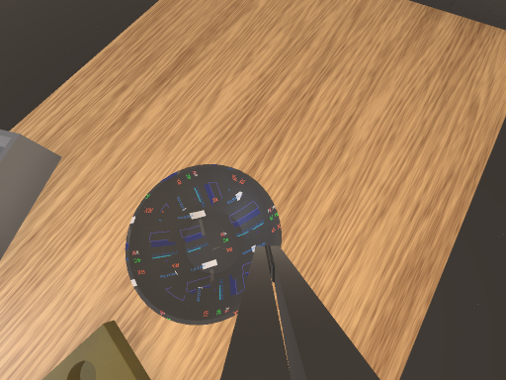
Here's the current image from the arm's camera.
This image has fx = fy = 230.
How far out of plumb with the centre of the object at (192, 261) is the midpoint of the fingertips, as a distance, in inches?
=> about 2.9 inches
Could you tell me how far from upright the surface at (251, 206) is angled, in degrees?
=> about 39 degrees
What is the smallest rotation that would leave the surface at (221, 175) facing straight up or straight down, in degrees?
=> about 62 degrees
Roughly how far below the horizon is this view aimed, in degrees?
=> about 70 degrees
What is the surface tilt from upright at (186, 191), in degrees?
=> about 37 degrees
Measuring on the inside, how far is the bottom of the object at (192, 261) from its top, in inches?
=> about 2.1 inches
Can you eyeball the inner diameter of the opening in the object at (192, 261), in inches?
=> about 6.2 inches
